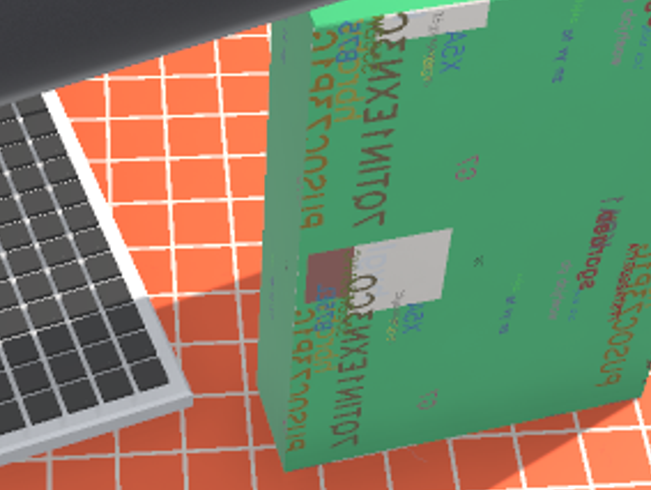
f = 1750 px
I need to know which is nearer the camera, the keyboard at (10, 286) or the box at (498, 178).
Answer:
box
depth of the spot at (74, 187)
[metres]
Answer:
0.977
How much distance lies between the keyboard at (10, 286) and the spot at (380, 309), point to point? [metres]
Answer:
0.233
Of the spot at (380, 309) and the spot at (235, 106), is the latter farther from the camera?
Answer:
yes
